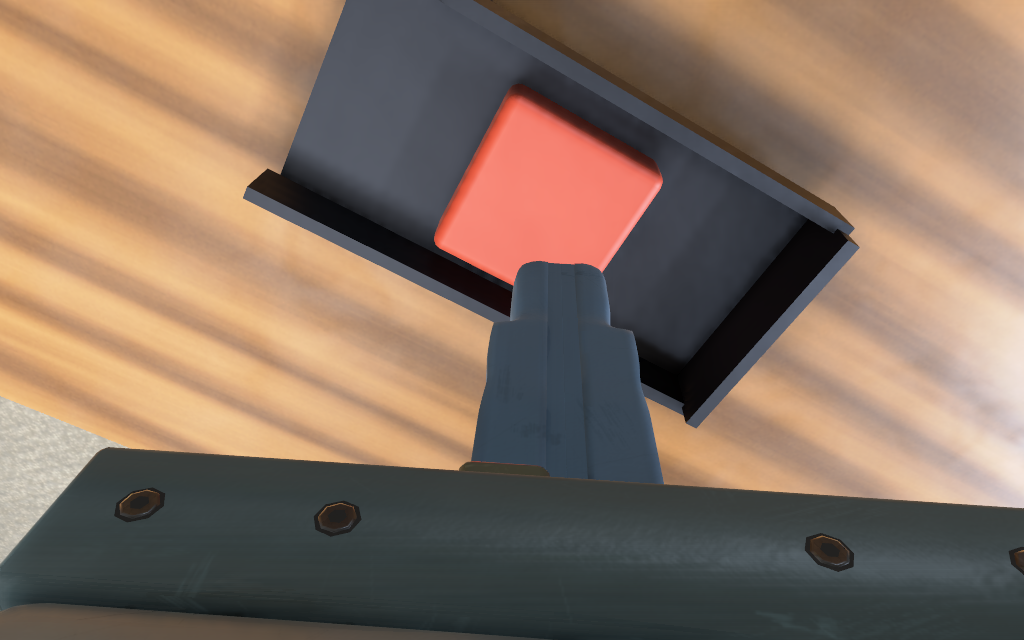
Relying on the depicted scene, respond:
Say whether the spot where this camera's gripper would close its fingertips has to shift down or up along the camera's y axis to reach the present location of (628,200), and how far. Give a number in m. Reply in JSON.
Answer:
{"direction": "up", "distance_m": 0.036}

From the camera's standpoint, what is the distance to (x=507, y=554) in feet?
0.221

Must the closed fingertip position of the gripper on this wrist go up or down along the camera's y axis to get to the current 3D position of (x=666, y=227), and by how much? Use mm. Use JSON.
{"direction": "up", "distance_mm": 30}

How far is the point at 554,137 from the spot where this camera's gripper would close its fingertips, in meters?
0.080

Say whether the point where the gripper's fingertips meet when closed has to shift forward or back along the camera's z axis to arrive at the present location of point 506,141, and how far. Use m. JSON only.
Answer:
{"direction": "forward", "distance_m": 0.060}

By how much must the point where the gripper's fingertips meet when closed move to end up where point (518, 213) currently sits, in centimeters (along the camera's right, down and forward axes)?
(-0.9, -3.2, 7.2)

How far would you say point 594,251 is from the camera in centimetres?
24.1

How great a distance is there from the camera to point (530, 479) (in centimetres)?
7.7

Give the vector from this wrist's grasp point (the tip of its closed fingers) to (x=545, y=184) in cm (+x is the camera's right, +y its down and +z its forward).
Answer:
(0.0, -4.1, 6.7)

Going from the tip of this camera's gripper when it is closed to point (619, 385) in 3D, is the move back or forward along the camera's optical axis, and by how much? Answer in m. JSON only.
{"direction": "back", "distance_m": 0.048}

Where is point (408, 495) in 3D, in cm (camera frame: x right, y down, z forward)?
(-1.1, 1.9, 7.4)

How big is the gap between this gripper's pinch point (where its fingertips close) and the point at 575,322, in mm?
30

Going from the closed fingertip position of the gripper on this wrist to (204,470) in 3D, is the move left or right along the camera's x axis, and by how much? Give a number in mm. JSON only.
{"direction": "left", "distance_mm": 45}

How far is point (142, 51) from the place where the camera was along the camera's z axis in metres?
0.251

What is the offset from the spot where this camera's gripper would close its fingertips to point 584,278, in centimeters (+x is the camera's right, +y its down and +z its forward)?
(0.5, -0.4, -1.4)

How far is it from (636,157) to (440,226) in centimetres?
7.2

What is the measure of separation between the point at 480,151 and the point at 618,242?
0.188 ft

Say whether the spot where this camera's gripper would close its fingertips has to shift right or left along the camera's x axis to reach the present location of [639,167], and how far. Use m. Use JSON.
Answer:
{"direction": "right", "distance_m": 0.031}

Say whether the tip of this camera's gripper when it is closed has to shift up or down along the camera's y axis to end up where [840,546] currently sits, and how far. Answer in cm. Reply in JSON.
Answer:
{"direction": "down", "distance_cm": 2.8}

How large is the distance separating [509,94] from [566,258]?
59 millimetres
